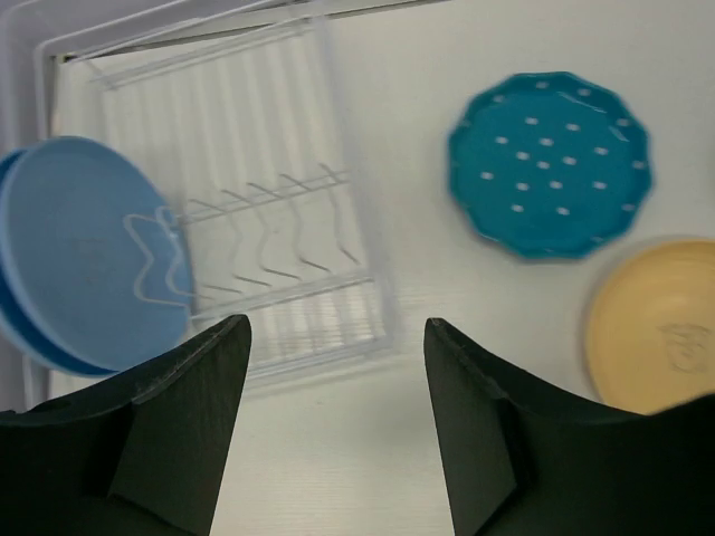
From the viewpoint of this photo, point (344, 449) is 42.1cm away.
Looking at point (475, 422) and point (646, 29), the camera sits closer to point (475, 422).
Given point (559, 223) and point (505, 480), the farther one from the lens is point (559, 223).
